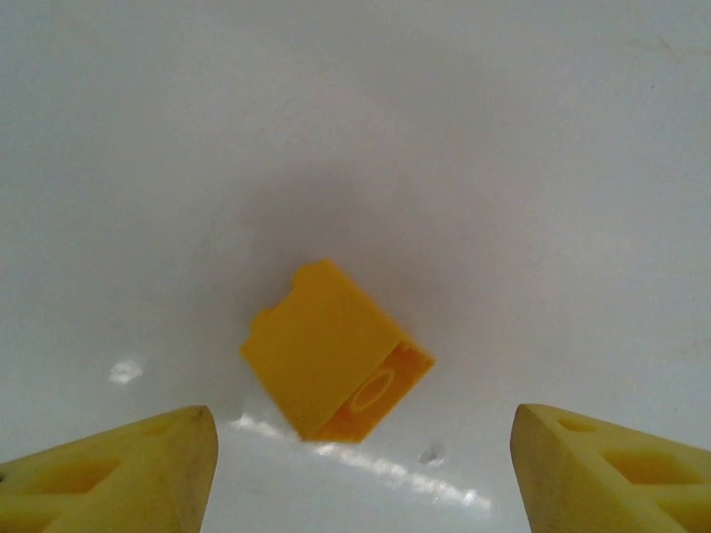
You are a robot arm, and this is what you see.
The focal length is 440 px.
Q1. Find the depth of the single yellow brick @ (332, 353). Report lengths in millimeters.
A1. 94 mm

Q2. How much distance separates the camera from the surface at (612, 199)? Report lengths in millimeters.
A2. 127 mm

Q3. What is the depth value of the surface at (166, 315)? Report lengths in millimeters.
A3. 114 mm

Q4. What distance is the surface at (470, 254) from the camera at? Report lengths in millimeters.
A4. 123 mm

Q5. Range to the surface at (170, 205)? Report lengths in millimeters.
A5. 110 mm

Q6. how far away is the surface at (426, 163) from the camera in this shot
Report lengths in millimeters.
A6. 118 mm

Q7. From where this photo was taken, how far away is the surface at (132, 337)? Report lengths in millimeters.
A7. 113 mm

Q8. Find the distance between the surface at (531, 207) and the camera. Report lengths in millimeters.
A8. 124 mm

